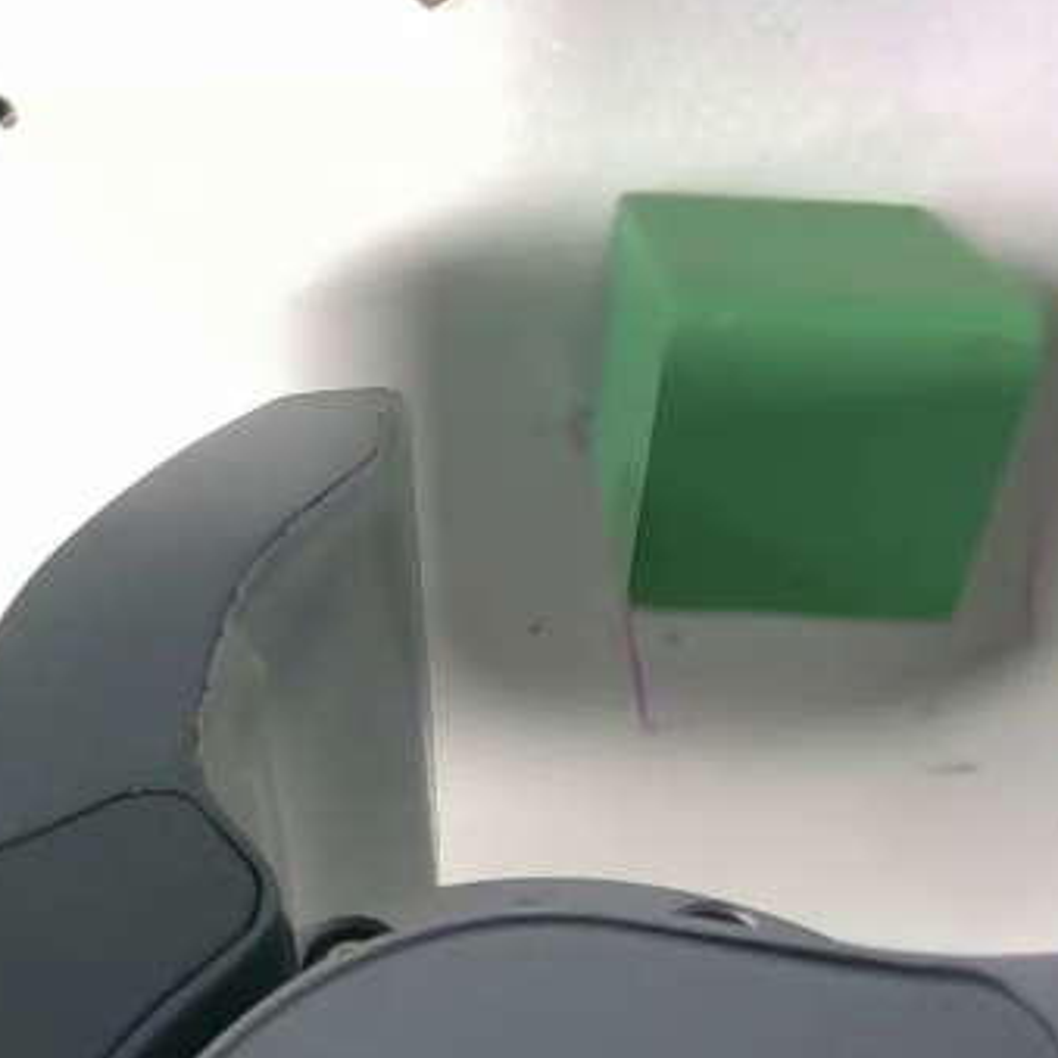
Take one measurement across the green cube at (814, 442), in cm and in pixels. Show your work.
Actual size ≈ 5.2 cm
Endpoints: (807, 612), (826, 204)
Apparent size = √((826 − 807)² + (612 − 204)²) = 408 px
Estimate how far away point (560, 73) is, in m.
0.153
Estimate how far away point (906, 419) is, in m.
0.135
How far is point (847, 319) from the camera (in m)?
0.131
